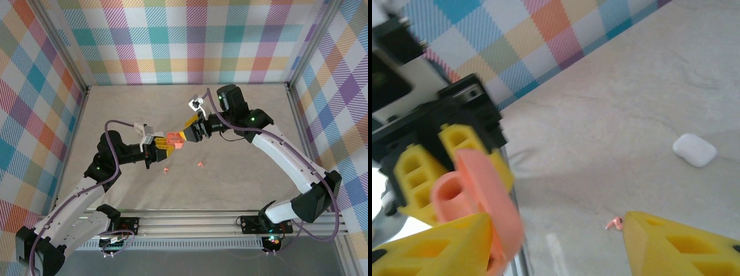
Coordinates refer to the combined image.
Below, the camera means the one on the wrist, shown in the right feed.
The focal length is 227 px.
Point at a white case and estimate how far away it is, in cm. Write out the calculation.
Pixel: (694, 150)
Edges: (686, 161), (702, 139)
Apparent span = √((702 - 686)² + (161 - 139)²) = 27 px
Actual span ≈ 4.5 cm
Depth = focal length × actual span / apparent span = 227 × 4.5 / 27 = 37.8 cm
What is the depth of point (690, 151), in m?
0.37
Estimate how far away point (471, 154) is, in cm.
10.6
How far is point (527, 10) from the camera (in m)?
0.58
